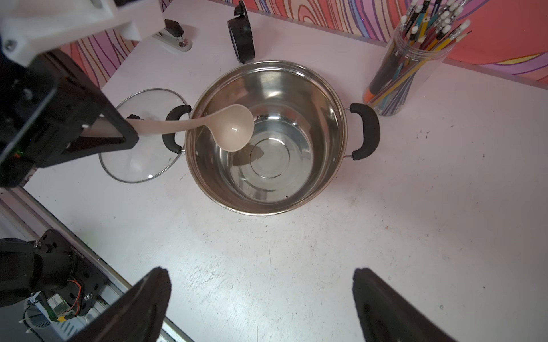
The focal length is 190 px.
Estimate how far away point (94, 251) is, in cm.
42.0
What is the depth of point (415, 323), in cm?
6.4
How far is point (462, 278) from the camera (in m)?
0.315
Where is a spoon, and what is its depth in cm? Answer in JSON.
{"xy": [231, 122], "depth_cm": 38.5}
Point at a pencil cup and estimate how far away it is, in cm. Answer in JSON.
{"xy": [408, 64], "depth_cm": 30.5}
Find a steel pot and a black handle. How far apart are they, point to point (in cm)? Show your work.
Steel pot: at (263, 179), depth ≈ 41.6 cm
Black handle: at (372, 128), depth ≈ 28.0 cm
Gap in the image plane ≈ 17.7 cm
Depth gap = 41.6 - 28.0 = 13.6 cm
Total distance = √(gap in the image plane² + depth gap²) = √(17.7² + 13.6²) = 22.3 cm
